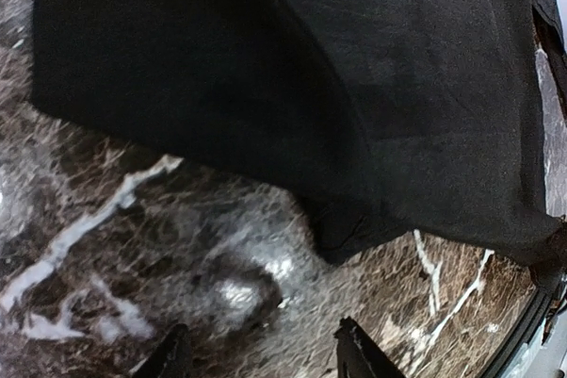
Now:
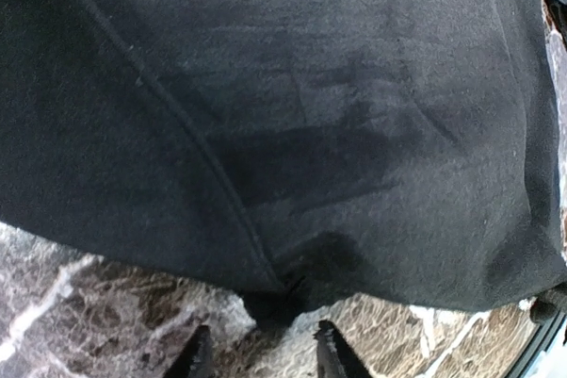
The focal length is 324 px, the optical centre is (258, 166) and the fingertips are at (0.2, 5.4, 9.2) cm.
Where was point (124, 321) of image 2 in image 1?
[182, 238]
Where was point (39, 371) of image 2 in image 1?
[75, 296]
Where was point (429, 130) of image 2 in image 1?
[453, 102]
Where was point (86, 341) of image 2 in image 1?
[137, 259]
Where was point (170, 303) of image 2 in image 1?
[229, 221]
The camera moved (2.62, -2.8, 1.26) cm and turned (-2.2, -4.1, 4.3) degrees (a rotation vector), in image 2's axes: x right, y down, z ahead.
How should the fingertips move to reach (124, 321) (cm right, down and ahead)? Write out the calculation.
In image 1: (182, 238)
Lens distortion: too large to triangulate
Estimated depth ≈ 8.6 cm
Right of the camera ≈ -4.1 cm
Down from the camera ≈ 4.8 cm
From the fingertips = (right, down, depth) - fingertips = (-4.1, 4.8, 8.6) - (0.2, 5.4, 9.2) = (-4.3, -0.6, -0.6) cm
Between the fingers? maybe
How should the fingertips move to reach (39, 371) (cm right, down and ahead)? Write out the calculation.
In image 1: (75, 296)
Lens distortion: too large to triangulate
Estimated depth ≈ 7.5 cm
Right of the camera ≈ -7.3 cm
Down from the camera ≈ 6.8 cm
From the fingertips = (right, down, depth) - fingertips = (-7.3, 6.8, 7.5) - (0.2, 5.4, 9.2) = (-7.5, 1.4, -1.7) cm
Between the fingers? no
